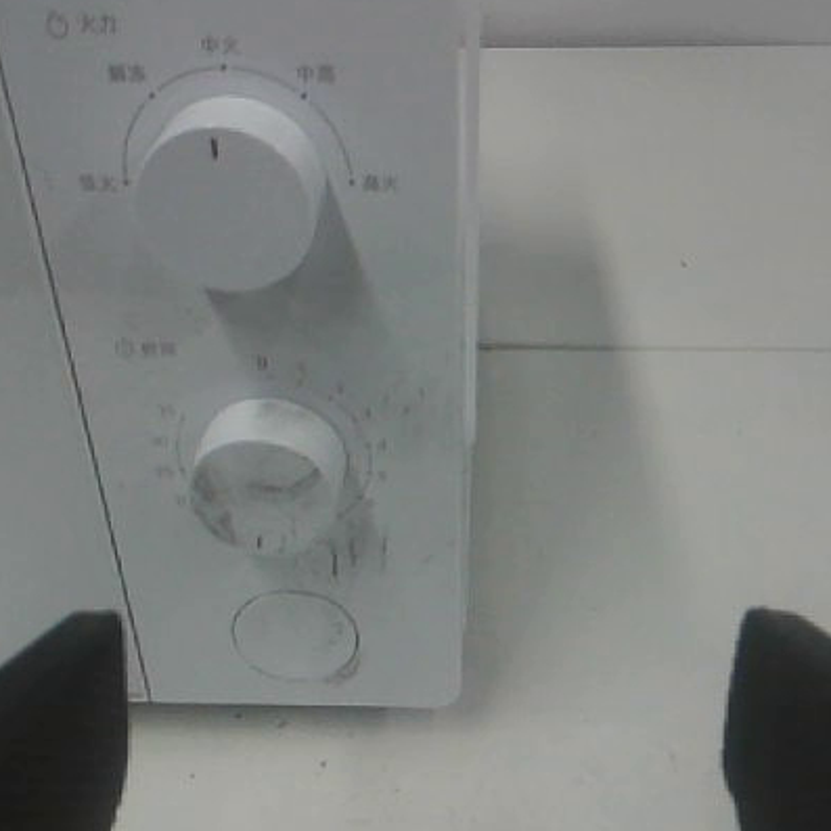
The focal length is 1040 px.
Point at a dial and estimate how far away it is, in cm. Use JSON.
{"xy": [231, 176], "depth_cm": 20.7}
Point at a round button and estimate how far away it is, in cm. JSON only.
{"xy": [296, 637], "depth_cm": 29.8}
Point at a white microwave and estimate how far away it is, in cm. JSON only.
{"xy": [120, 218], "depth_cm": 23.1}
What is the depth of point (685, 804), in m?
0.30
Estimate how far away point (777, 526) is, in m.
0.41
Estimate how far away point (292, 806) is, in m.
0.31
